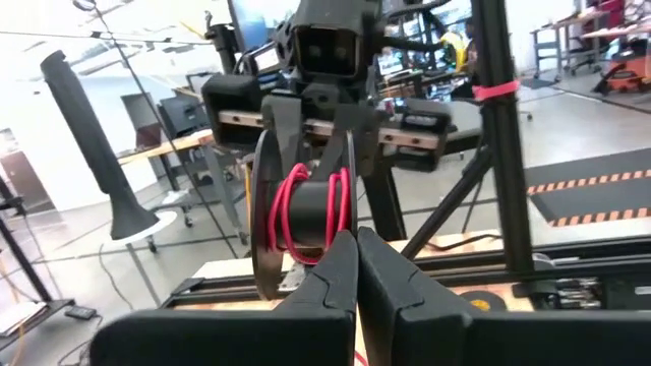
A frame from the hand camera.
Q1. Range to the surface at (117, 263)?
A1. 3.120 m

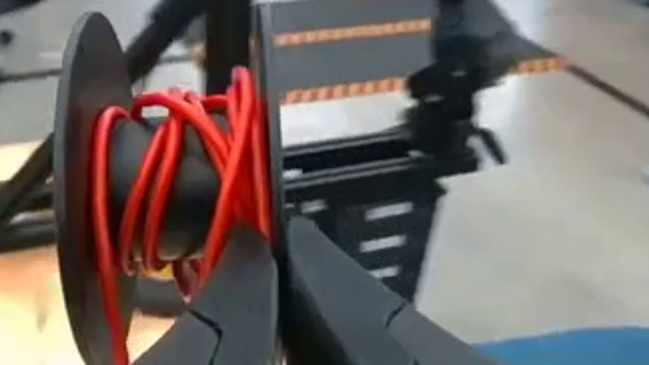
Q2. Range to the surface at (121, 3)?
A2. 3.017 m

